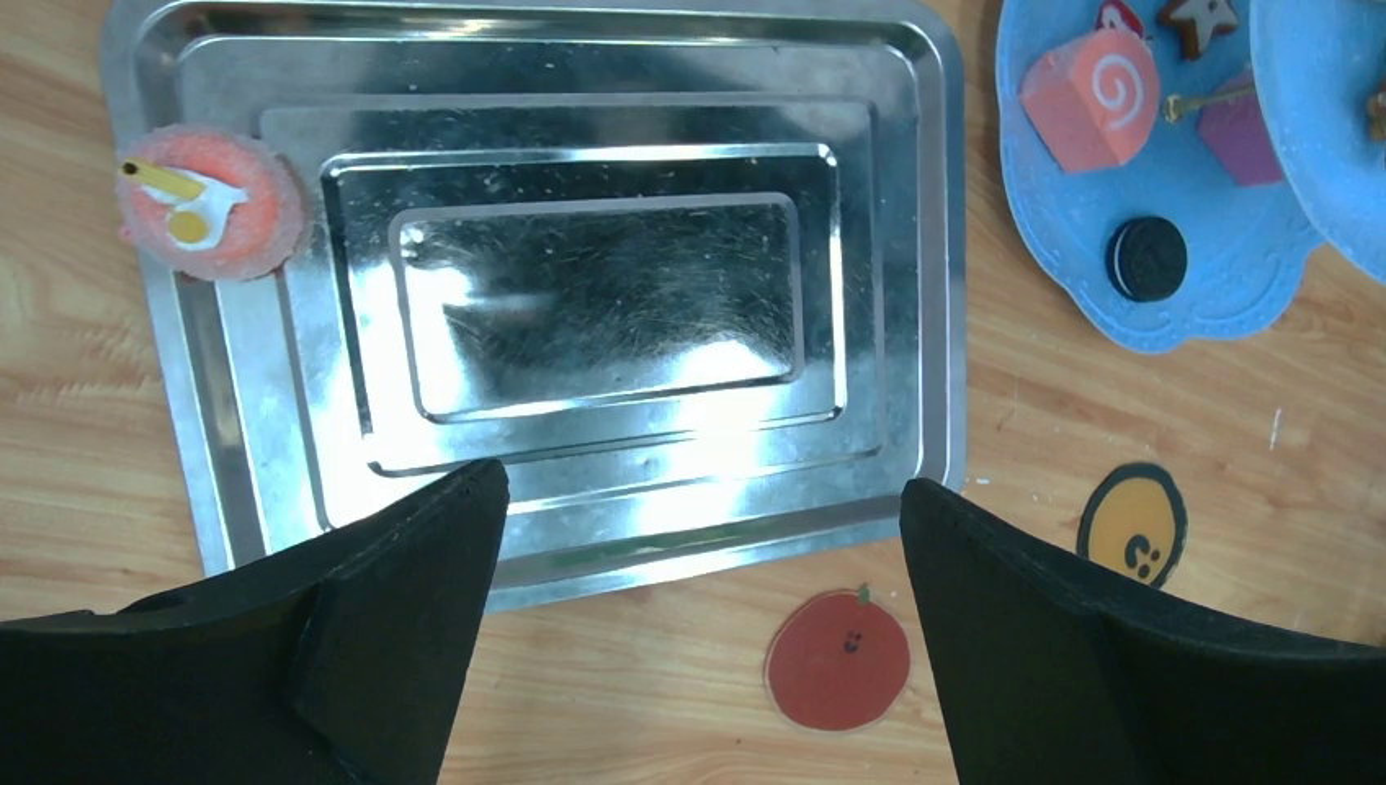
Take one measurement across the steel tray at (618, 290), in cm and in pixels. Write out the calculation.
True span ≈ 34.6 cm
Endpoints: (151, 305), (961, 305)
Apparent span = 961 − 151 = 810 px
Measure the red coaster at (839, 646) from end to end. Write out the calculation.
True span ≈ 7.8 cm
Endpoints: (786, 716), (889, 613)
Apparent span = √((889 − 786)² + (716 − 613)²) = 146 px
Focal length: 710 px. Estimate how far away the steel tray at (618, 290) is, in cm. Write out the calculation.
Depth = focal length × true span / apparent span = 710 × 34.6 / 810 = 30.3 cm
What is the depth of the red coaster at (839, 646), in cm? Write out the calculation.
Depth = focal length × true span / apparent span = 710 × 7.8 / 146 = 37.9 cm
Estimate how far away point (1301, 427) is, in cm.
45.1
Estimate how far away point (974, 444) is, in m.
0.382
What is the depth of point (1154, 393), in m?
0.412
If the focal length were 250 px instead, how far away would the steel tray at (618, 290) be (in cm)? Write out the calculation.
Depth = focal length × true span / apparent span = 250 × 34.6 / 810 = 10.7 cm
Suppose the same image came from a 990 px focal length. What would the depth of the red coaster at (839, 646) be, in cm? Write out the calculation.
Depth = focal length × true span / apparent span = 990 × 7.8 / 146 = 52.9 cm
